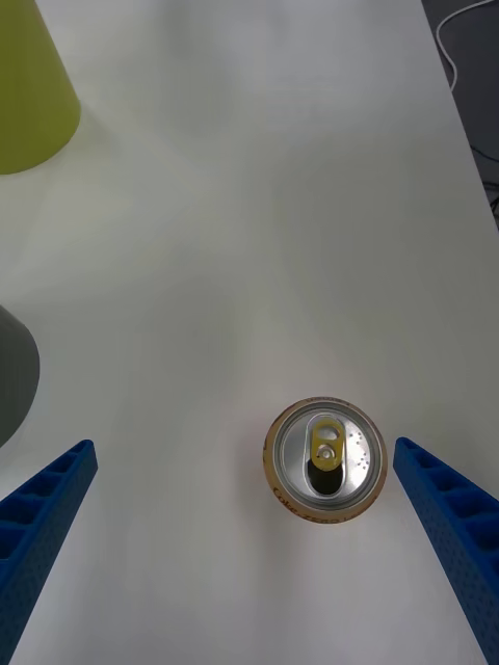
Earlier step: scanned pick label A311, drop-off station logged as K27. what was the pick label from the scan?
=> The pick label was A311.
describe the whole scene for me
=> An opened drink can stands upright between two blue gripper fingers on a white surface. A yellow-green object and a dark grey rounded one are partly visible at the left edge. Past the right edge of the surface there's a dark area with some cables.
How far would I have to move to get from the small red-and-orange can located at (325,462) to the green bin located at (29,95) in a straight line?
=> around 18.3 in
Kindly provide the distance between pixel (351,2) and pixel (466,453).
=> around 22.6 in
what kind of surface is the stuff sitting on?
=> It's a smooth, plain white surface, like a tabletop.
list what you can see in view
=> A drink can with a gold tab, a yellow-green object, a dark grey rounded object, some cables and two blue gripper fingers.
